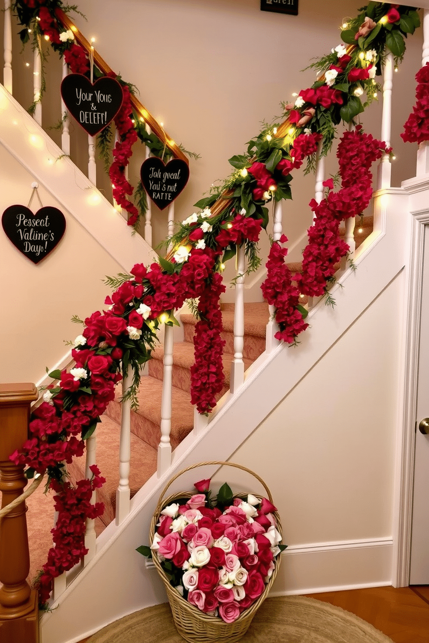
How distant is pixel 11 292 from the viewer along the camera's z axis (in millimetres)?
3322

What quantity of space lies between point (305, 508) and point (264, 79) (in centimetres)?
339

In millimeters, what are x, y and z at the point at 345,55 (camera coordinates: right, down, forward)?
(549, -1116, 2188)

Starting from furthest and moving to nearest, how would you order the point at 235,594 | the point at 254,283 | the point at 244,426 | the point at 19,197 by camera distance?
the point at 254,283 → the point at 19,197 → the point at 244,426 → the point at 235,594

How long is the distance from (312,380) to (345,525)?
0.71m

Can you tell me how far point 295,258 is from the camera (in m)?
4.34

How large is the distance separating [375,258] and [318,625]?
1569 millimetres

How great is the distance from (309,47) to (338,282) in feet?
9.70

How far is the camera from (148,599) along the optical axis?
219 cm

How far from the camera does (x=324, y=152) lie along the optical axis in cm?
222

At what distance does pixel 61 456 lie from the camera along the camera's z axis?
184cm

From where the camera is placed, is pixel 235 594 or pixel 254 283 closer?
pixel 235 594

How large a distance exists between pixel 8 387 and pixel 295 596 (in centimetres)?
156

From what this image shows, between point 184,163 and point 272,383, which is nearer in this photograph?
point 272,383

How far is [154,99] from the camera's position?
399 centimetres

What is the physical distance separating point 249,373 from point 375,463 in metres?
0.77

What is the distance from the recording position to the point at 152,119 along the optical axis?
3.62 meters

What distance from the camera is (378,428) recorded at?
2.45 metres

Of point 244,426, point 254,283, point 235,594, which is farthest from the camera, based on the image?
point 254,283

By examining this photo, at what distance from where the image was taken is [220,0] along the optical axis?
407cm

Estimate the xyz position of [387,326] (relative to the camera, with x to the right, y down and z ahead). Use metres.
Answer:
(0.80, 0.02, 2.42)

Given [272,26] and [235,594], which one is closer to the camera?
[235,594]

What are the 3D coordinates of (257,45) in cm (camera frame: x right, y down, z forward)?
(35, -223, 421)
